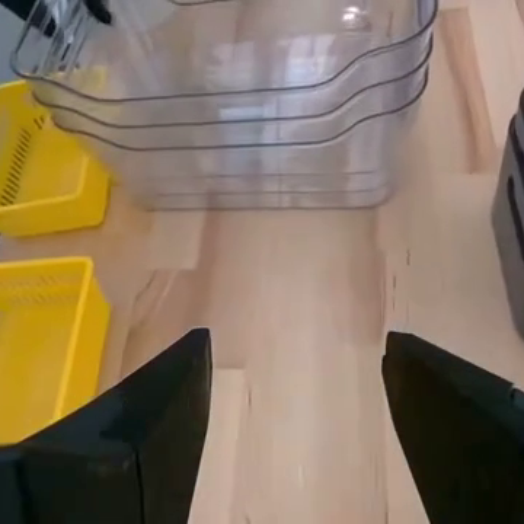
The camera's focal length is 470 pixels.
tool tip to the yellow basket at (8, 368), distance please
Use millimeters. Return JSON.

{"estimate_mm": 319}

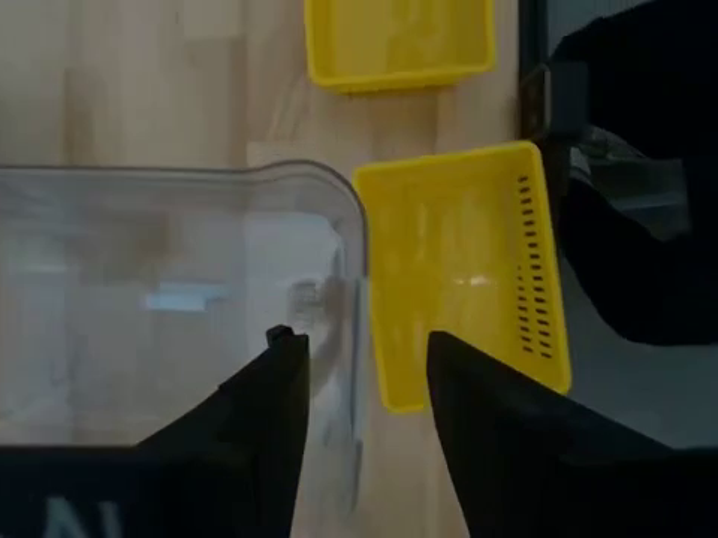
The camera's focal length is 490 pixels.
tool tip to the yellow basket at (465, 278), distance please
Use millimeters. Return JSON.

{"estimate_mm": 276}

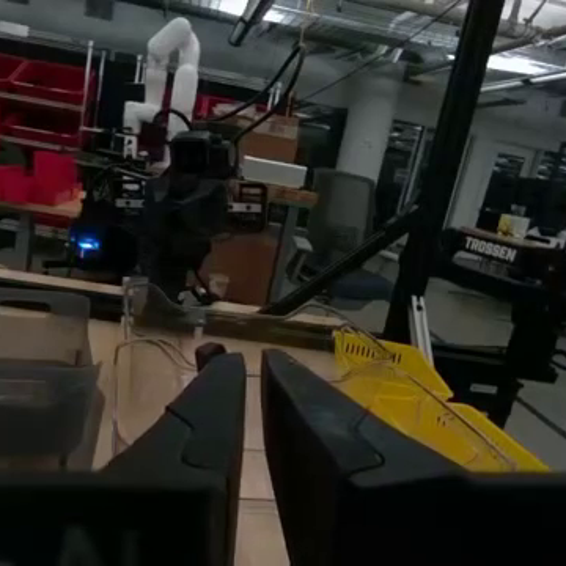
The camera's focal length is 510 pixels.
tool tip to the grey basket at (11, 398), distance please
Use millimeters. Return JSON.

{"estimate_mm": 323}

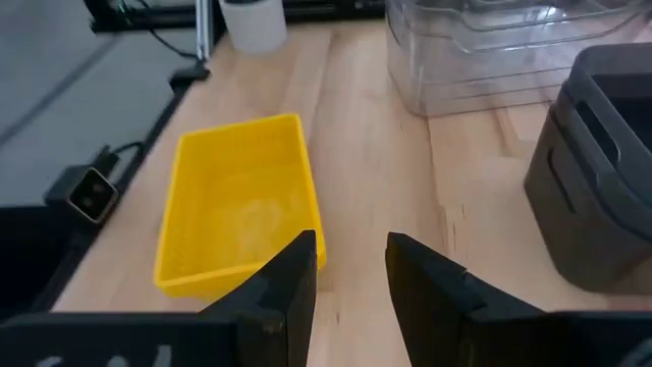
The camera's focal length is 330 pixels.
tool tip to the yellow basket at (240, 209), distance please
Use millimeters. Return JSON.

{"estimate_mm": 235}

